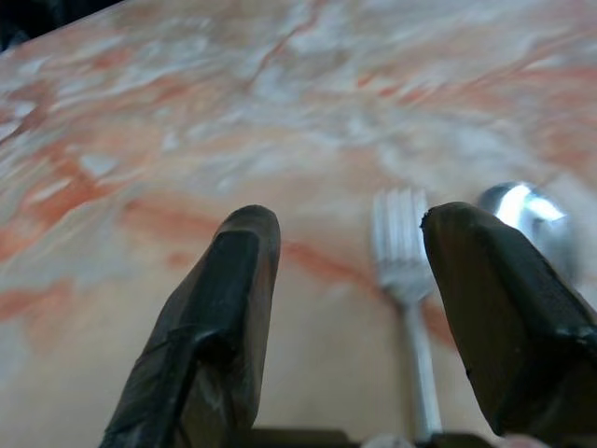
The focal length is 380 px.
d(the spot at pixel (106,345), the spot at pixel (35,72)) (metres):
0.363
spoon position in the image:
(529,213)
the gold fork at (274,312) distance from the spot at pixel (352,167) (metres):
not visible
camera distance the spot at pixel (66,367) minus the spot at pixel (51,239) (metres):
-0.054
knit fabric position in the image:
no knit fabric visible
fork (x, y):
(403,245)
